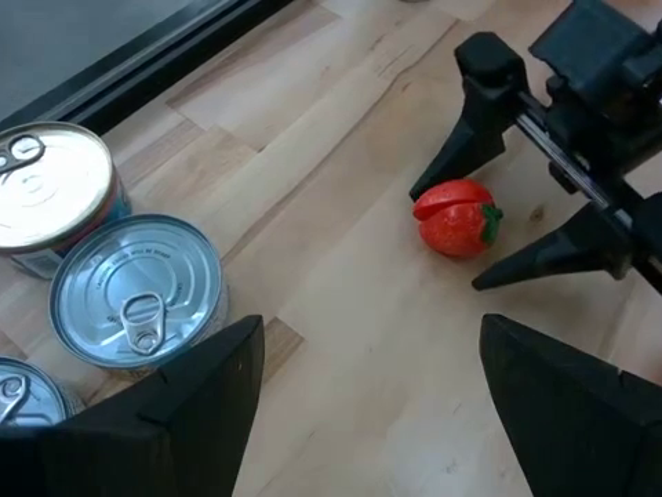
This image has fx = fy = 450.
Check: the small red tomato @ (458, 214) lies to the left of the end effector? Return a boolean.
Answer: False
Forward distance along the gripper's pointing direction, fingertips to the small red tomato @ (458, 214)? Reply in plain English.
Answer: To be level with the small red tomato @ (458, 214), the gripper must still advance 148mm.
